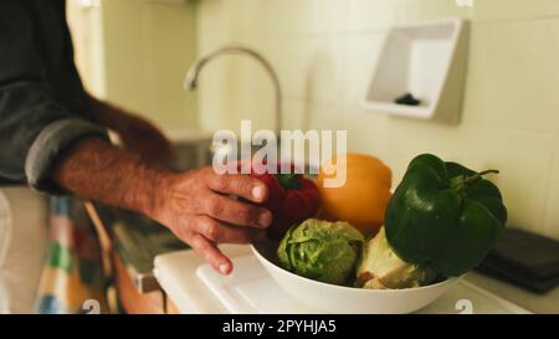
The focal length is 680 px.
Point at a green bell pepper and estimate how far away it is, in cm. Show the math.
Pixel: (444, 216)
Edges: (390, 200), (498, 231)
Size in pixels = sqrt((498 - 390)^2 + (231 - 200)^2) = 112 px
Real size ≈ 10.6 cm
Depth = focal length * real size / size in pixels = 680 * 10.6 / 112 = 64.4 cm
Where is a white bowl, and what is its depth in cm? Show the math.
Pixel: (345, 293)
Edges: (256, 256), (432, 301)
Size in pixels = sqrt((432 - 256)^2 + (301 - 256)^2) = 182 px
Real size ≈ 17.7 cm
Depth = focal length * real size / size in pixels = 680 * 17.7 / 182 = 66.1 cm
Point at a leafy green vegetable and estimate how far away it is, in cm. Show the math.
Pixel: (322, 251)
Edges: (278, 247), (359, 253)
Size in pixels = sqrt((359 - 278)^2 + (253 - 247)^2) = 81 px
Real size ≈ 8.1 cm
Depth = focal length * real size / size in pixels = 680 * 8.1 / 81 = 68.0 cm
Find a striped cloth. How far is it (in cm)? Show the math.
Pixel: (71, 263)
Edges: (70, 198), (73, 313)
Size in pixels = sqrt((73 - 70)^2 + (313 - 198)^2) = 115 px
Real size ≈ 19.4 cm
Depth = focal length * real size / size in pixels = 680 * 19.4 / 115 = 114.7 cm
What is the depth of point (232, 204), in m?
0.735
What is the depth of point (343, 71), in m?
1.213
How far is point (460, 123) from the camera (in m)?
0.940
